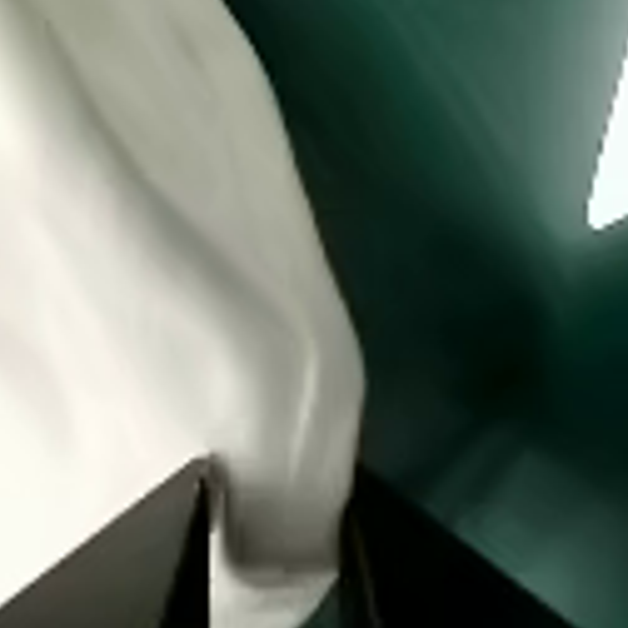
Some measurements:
camera-to-spot at pixel (500,57) distance (centimetres) ... 14.0
farther from camera (the spot at pixel (57,625) vs the spot at pixel (102,545)) ... spot at pixel (102,545)
measured depth of the spot at pixel (535,47) (centimetres) ... 13.7
measured depth of the spot at pixel (231,490) (centimetres) ... 15.6
range the spot at pixel (535,47) to the spot at pixel (57,625) (centimetres) ... 8.4
the spot at pixel (540,181) distance to camera (centimetres) ... 14.3
